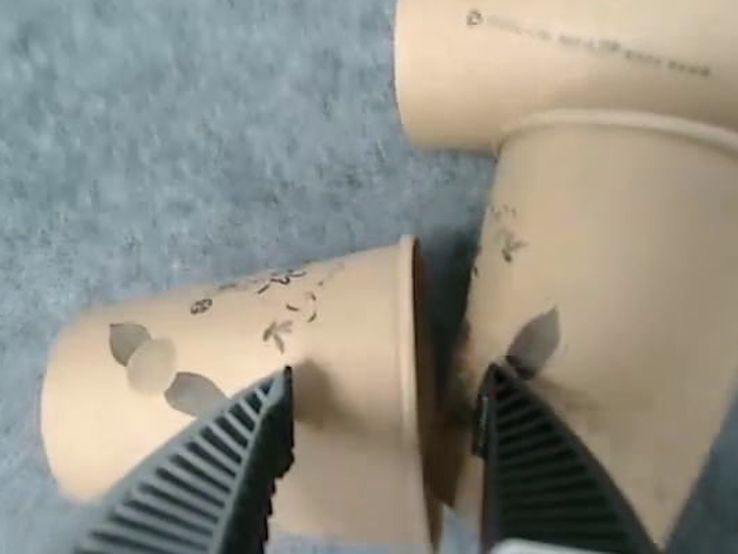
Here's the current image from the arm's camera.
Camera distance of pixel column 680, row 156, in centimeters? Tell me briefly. The estimated depth of pixel column 680, row 156 from the camera is 12.3 cm.
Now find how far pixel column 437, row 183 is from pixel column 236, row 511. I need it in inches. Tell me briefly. Taking depth into account, pixel column 236, row 511 and pixel column 437, row 183 are 5.2 in apart.
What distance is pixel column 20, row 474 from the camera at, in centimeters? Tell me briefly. Relative to the camera, pixel column 20, row 474 sits at a depth of 18.9 cm.
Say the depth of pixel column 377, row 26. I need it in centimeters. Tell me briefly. Measured from the camera, pixel column 377, row 26 is 21.2 cm away.
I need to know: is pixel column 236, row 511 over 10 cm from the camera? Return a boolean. false
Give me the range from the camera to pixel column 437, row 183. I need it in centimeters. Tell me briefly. Pixel column 437, row 183 has a depth from the camera of 19.7 cm.
